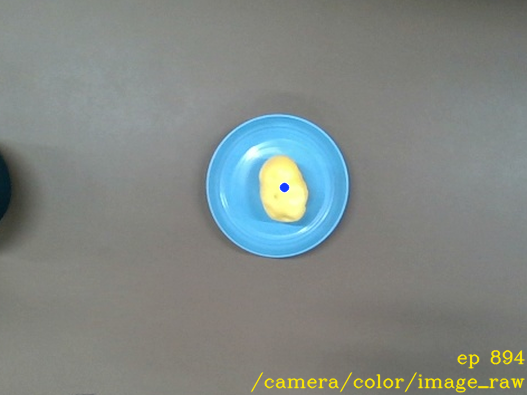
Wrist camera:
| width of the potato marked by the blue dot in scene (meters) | 0.065 |
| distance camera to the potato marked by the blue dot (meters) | 0.568 |
